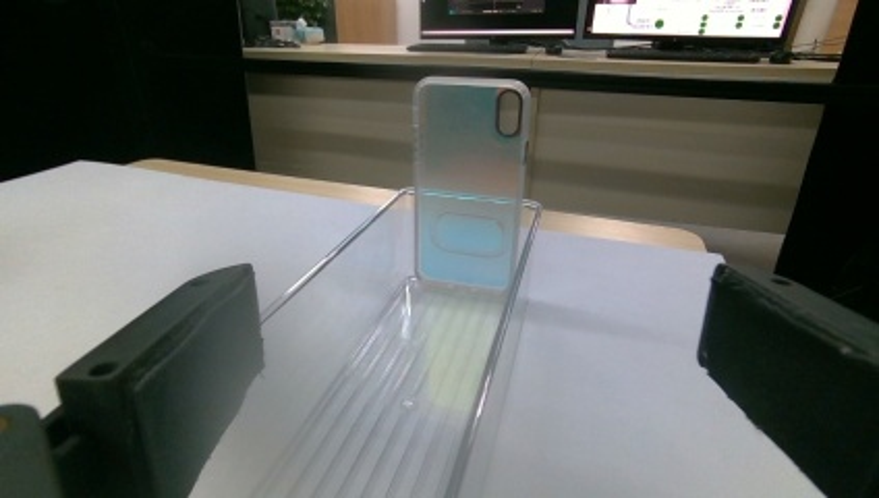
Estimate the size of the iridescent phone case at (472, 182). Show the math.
Physical size ≈ 14.3 cm
Opposite edges: (472, 79), (472, 285)
Apparent size = 285 - 79 = 206 px
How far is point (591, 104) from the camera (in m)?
1.409
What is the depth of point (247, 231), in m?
0.426
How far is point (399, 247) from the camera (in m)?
0.322
